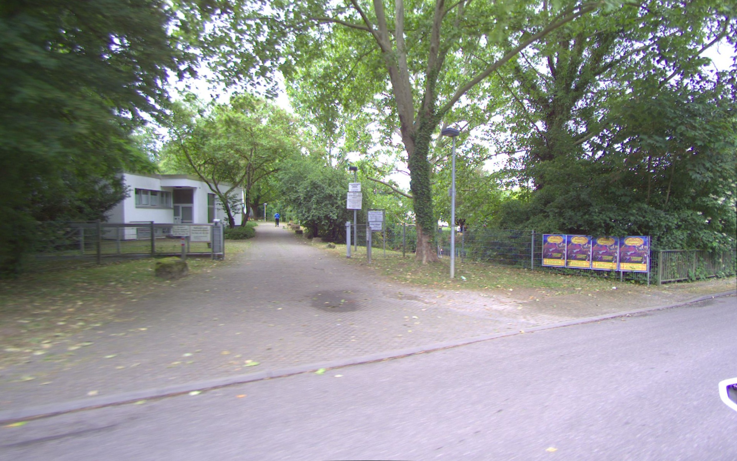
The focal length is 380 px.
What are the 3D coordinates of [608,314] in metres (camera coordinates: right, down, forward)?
(4.55, 1.50, 7.24)

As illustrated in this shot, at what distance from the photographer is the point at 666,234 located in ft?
34.9

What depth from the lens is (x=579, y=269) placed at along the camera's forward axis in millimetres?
11993

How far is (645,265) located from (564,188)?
3.49 metres

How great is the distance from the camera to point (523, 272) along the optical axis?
1165 cm

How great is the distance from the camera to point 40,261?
11.3 metres

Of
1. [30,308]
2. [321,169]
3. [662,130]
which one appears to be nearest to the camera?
[30,308]

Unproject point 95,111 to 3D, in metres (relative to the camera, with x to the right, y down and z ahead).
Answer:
(-3.47, -1.47, 4.75)

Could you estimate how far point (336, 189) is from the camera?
2336 cm

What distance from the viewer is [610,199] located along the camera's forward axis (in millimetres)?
13812

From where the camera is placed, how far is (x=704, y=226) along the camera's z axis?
40.9 feet

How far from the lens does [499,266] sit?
12640mm

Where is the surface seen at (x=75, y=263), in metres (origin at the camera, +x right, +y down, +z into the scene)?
(-8.75, 0.86, 11.16)

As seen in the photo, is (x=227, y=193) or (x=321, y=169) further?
(x=227, y=193)

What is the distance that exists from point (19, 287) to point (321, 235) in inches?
760

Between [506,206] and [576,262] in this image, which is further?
[506,206]

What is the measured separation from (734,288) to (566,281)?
481 cm

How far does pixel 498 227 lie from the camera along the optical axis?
14.8m

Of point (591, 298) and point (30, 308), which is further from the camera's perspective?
point (591, 298)

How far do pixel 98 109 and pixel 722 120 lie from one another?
503 inches

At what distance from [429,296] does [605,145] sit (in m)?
6.90

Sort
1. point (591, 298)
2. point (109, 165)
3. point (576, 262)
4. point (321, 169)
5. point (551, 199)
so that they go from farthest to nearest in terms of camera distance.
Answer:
point (321, 169), point (109, 165), point (551, 199), point (576, 262), point (591, 298)

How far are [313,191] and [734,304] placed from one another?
19592 millimetres
